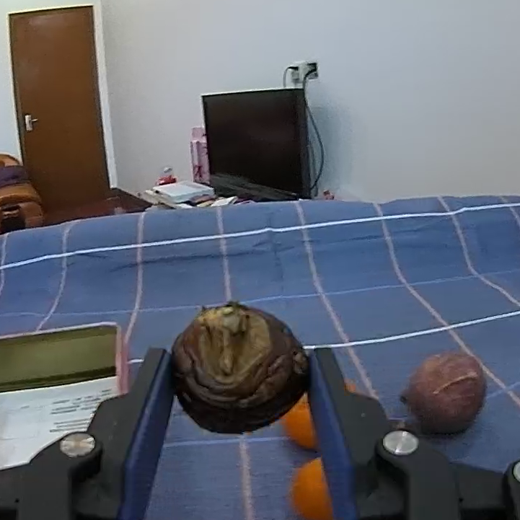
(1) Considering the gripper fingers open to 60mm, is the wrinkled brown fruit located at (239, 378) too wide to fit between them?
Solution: no
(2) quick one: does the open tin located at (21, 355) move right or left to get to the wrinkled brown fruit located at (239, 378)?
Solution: right
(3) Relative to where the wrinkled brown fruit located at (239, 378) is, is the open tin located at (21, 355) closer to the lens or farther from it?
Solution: farther
